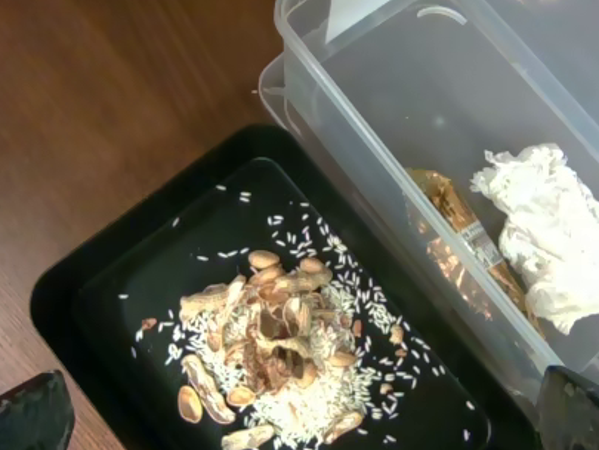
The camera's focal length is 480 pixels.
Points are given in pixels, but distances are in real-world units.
est. distance point column 300, row 28 to point column 577, row 203: 210 millimeters
distance point column 243, row 311 to point column 380, row 379: 101 millimeters
point column 33, row 156 camera range: 329 millimeters
estimated depth of point column 380, row 379: 315 millimeters
lens-to-point column 243, row 311 distance: 312 millimeters
point column 300, row 28 distance from viewpoint: 282 millimeters
